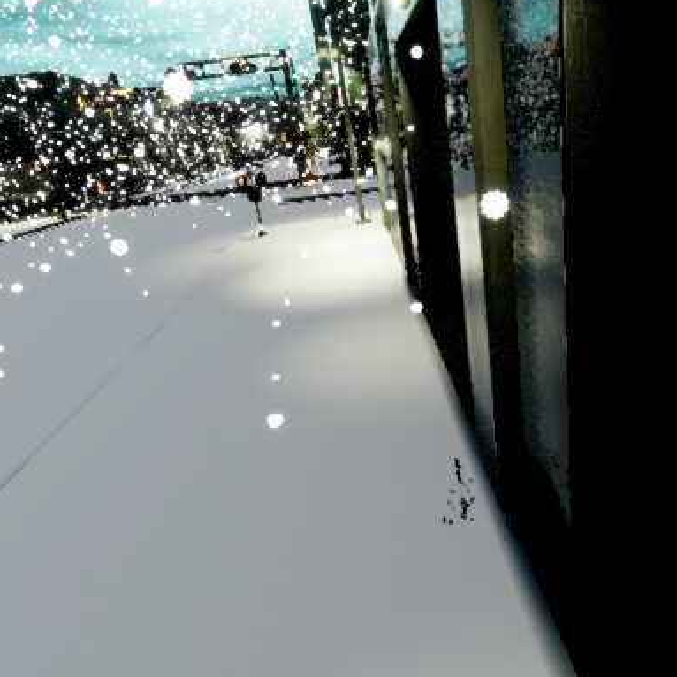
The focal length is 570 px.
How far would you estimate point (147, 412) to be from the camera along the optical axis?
25.5 feet

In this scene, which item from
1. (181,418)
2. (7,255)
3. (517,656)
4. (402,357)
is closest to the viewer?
(517,656)

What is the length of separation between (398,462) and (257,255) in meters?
13.2

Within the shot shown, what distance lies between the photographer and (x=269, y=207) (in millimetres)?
33886

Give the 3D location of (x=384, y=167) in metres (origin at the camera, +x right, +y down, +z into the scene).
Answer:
(1.57, -5.58, 18.47)

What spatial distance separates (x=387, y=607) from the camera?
3.83 m

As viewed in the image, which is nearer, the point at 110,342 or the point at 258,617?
the point at 258,617

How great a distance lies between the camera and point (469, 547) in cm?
421

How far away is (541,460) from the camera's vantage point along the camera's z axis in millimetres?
3794

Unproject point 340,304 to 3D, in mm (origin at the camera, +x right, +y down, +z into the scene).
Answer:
(87, -645, 11135)

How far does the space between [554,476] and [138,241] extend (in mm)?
26371

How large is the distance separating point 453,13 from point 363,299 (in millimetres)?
7758

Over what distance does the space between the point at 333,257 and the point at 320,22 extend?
41.9m

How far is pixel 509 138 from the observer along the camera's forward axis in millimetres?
3448

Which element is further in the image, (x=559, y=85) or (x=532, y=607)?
(x=532, y=607)

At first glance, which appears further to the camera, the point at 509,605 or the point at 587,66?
the point at 509,605

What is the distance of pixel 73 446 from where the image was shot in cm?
719

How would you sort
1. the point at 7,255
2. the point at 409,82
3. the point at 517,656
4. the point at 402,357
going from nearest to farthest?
the point at 517,656 < the point at 402,357 < the point at 409,82 < the point at 7,255

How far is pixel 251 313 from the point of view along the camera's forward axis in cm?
1155

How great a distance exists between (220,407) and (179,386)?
1.24m

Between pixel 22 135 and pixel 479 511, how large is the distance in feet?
188

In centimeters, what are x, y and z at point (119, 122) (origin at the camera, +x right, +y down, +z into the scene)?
(-2294, -2305, 6485)

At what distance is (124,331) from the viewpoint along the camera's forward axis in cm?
1283
